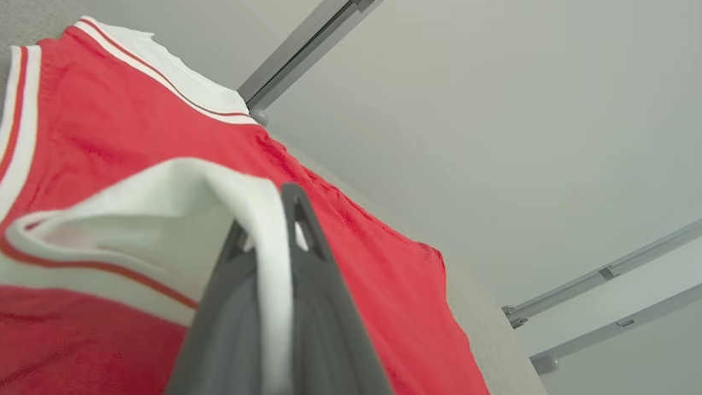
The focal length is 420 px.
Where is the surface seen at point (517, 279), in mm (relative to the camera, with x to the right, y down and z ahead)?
(453, 223, 1241)

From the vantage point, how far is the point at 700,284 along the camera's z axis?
118.7cm

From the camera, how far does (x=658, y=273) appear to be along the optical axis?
1.24 meters

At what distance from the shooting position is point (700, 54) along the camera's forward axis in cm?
79.2

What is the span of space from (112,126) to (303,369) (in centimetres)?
20.3

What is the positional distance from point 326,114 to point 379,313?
0.47 meters

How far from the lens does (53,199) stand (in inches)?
6.39

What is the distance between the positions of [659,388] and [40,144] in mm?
1449

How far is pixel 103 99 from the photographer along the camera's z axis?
8.63 inches

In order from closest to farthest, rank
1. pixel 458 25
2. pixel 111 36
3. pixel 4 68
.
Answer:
1. pixel 4 68
2. pixel 111 36
3. pixel 458 25

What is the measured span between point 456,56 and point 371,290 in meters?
0.50

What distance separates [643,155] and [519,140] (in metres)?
0.30

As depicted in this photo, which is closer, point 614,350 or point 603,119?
point 603,119

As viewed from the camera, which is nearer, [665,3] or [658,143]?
[665,3]

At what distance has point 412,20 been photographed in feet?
2.09

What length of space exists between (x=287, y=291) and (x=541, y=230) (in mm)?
1120

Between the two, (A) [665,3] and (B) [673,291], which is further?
(B) [673,291]

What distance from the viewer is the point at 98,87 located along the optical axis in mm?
222

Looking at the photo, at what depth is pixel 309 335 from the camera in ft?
0.23

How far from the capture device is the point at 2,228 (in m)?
0.14

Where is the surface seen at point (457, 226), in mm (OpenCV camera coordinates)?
(244, 66, 1025)

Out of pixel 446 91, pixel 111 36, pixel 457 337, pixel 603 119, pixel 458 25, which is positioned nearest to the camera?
pixel 111 36

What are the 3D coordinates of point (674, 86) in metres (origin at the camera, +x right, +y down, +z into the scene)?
(0.595, -0.207, 0.834)
